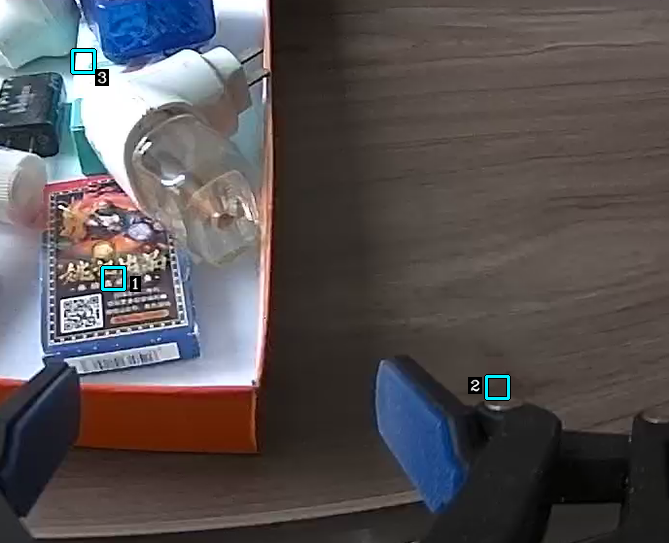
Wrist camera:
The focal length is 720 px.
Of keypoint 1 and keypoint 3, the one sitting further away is keypoint 3.
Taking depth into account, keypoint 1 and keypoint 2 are 154 millimeters apart.
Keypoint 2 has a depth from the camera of 277 millimeters.
